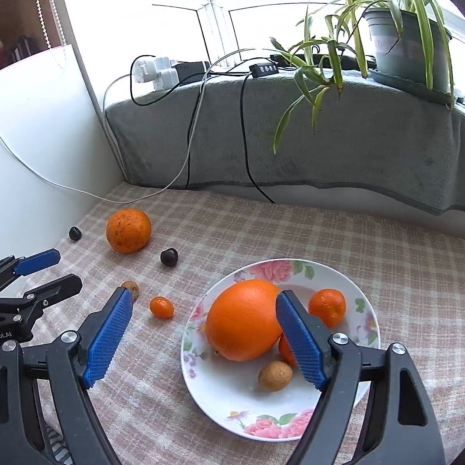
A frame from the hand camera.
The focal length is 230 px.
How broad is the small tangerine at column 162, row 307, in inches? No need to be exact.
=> 1 inch
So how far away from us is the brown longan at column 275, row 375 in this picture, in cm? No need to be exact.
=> 15 centimetres
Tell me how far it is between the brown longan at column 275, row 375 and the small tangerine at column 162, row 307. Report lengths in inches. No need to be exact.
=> 6 inches
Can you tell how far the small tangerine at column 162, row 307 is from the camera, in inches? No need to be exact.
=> 9 inches
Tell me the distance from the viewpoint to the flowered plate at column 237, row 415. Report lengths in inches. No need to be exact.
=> 5 inches
